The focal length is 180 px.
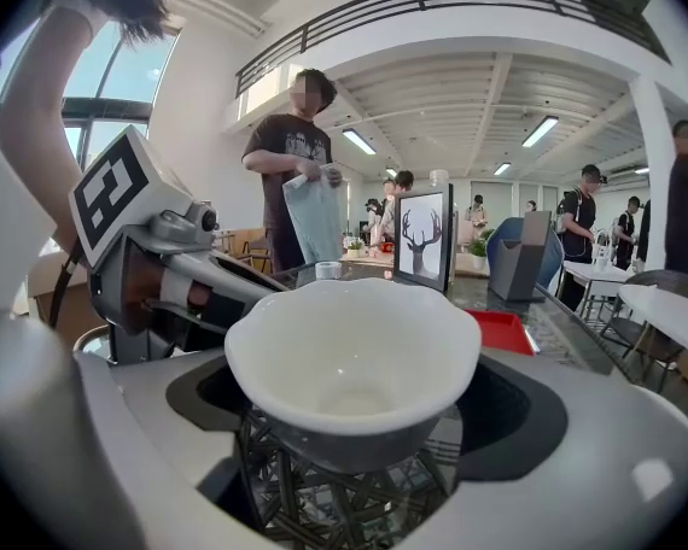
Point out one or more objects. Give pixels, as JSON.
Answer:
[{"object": "white scalloped ceramic cup", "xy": [347, 360]}]

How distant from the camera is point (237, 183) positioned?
9.252 ft

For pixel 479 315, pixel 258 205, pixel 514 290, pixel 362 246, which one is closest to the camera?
pixel 479 315

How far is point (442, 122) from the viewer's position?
229.2 centimetres

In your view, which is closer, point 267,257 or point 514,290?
point 514,290

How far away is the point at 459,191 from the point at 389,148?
237.9cm

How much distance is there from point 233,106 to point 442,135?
3831 millimetres

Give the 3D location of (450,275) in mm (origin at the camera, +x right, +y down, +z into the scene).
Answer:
(227, 4, 353)

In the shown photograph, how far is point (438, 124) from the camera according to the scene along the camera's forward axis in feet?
7.817

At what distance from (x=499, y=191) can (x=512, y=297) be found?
558.5cm

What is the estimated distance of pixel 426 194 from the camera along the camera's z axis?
31.8 centimetres

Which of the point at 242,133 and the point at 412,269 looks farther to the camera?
the point at 242,133

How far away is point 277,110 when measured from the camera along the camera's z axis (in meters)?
2.188

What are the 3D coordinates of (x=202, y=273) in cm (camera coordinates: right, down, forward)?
(-8.2, 0.0, 9.2)

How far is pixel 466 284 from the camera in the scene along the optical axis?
0.353 m

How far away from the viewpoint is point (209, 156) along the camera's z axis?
2252 mm

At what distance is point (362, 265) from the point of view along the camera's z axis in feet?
1.784

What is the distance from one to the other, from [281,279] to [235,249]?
285.0 centimetres
